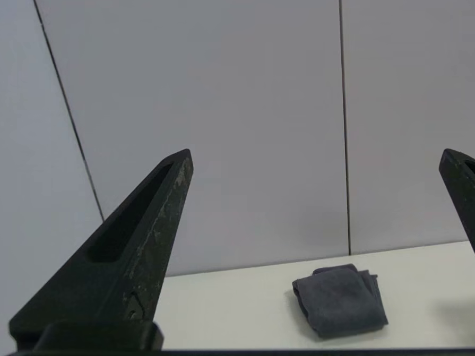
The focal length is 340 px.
required jaw opening for the folded grey cloth @ [340, 298] (cm):
12
